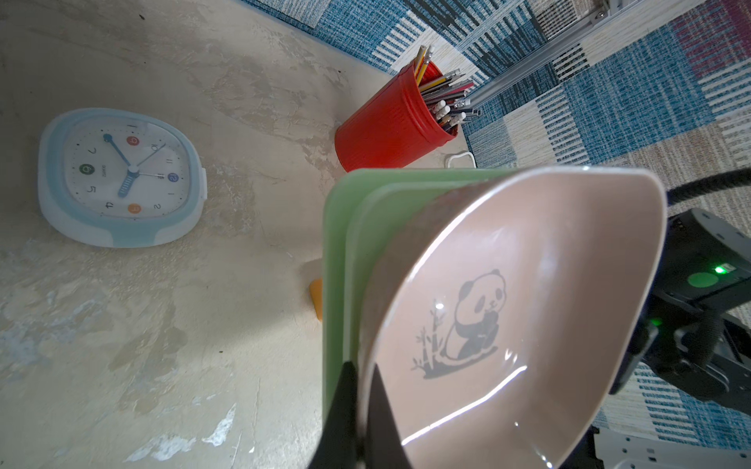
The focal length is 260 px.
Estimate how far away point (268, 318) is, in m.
0.267
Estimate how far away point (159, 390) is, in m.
0.201
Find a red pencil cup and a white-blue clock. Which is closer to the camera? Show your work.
Red pencil cup: at (392, 131), depth ≈ 34.4 cm
White-blue clock: at (121, 171), depth ≈ 19.7 cm
Depths: 19.7 < 34.4
Answer: white-blue clock
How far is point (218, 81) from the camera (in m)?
0.305
